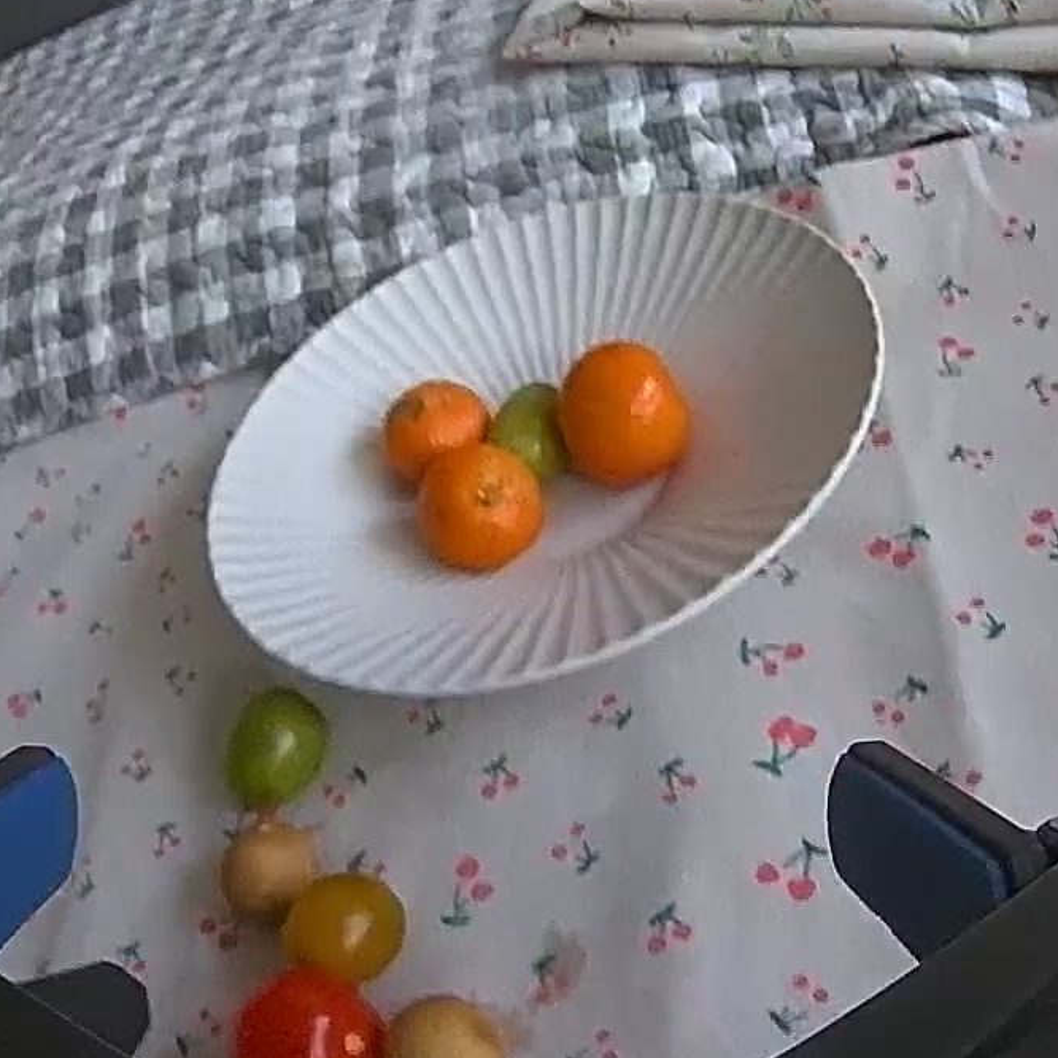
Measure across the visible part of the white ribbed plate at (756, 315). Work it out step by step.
Actual size ≈ 21.0 cm
Edge pixels: (227, 604), (866, 284)
Apparent size = √((866 - 227)² + (604 - 284)²) = 715 px
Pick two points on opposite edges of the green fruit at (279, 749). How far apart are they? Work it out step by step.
Actual size ≈ 2.8 cm
Edge pixels: (227, 749), (326, 749)
Apparent size = 326 - 227 = 99 px
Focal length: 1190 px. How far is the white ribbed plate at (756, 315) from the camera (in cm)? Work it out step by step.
Depth = focal length × actual size / apparent size = 1190 × 21.0 / 715 = 35.0 cm
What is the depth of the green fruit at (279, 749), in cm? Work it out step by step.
Depth = focal length × actual size / apparent size = 1190 × 2.8 / 99 = 33.7 cm
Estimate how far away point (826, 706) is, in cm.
28.6
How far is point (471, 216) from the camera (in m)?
0.469
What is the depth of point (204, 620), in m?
0.403
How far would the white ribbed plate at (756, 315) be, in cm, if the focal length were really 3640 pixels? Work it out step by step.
Depth = focal length × actual size / apparent size = 3640 × 21.0 / 715 = 106.9 cm
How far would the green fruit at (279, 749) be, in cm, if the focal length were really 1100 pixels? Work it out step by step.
Depth = focal length × actual size / apparent size = 1100 × 2.8 / 99 = 31.1 cm
